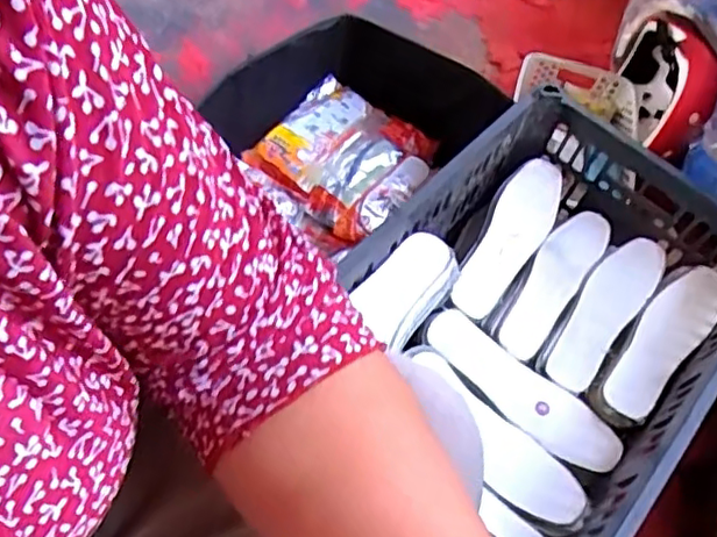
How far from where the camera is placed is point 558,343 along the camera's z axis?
2.626ft

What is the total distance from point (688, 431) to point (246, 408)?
499 mm

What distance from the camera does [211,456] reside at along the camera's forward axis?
0.339 m

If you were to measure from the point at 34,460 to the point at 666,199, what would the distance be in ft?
2.489

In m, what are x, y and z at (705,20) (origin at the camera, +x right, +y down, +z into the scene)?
(0.526, -0.376, 1.053)

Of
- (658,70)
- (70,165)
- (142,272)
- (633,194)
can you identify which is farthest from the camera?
(658,70)

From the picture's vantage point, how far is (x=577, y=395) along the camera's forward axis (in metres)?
0.753

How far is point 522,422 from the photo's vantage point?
74.1 centimetres

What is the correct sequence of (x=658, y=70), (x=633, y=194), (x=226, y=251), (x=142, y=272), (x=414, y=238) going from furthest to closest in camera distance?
(x=658, y=70) → (x=633, y=194) → (x=414, y=238) → (x=226, y=251) → (x=142, y=272)

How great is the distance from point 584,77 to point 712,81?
0.189 m

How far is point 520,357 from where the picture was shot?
0.798 m

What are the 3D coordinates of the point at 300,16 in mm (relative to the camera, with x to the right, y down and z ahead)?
(-100, -437, 1210)

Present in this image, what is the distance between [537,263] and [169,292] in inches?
25.48

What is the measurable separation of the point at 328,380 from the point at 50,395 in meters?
0.119

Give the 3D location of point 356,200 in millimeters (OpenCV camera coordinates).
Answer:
(-2, -99, 1013)

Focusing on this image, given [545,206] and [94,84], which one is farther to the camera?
[545,206]

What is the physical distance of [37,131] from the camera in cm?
20.3

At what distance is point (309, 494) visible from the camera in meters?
0.299

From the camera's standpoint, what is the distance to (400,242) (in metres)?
0.757

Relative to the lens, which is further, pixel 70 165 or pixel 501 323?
pixel 501 323

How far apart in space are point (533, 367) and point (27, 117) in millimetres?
663

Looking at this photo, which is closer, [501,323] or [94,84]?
[94,84]

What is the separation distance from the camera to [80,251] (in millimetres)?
241
